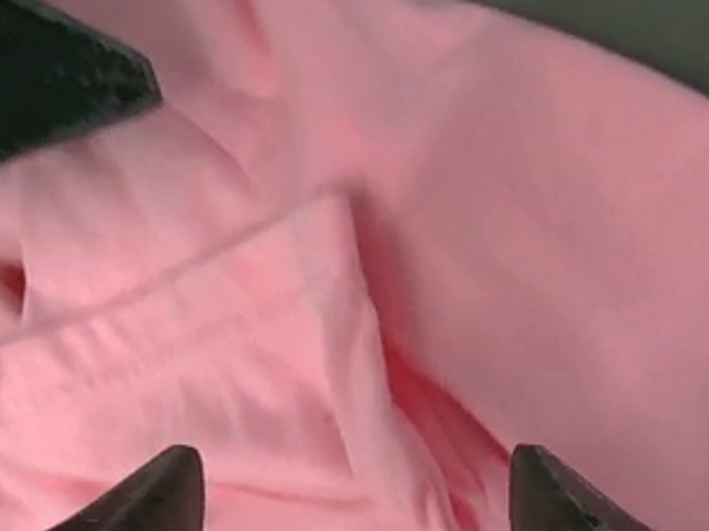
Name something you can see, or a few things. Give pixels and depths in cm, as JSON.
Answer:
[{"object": "folded sleeve", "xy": [218, 336], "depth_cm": 23.5}]

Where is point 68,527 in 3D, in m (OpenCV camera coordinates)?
(-0.033, 0.031, 0.105)

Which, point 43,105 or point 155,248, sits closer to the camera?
point 43,105

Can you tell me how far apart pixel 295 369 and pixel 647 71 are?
101 millimetres

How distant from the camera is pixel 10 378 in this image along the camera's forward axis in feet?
0.915

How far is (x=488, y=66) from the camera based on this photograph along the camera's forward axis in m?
0.202

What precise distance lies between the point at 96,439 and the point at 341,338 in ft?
0.336

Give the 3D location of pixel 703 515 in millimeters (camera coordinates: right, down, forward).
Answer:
(66, 48, 168)

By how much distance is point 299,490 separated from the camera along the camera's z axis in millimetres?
216

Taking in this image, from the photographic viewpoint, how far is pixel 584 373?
18.5 cm

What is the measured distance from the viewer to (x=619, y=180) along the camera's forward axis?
0.599ft

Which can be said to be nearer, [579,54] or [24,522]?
[579,54]

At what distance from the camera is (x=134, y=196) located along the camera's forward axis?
0.260m

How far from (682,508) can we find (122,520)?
0.112 meters

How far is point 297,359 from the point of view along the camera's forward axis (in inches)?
8.47

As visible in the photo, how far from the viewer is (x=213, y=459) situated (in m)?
0.235

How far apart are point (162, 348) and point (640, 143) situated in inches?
5.44

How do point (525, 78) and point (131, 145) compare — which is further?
point (131, 145)
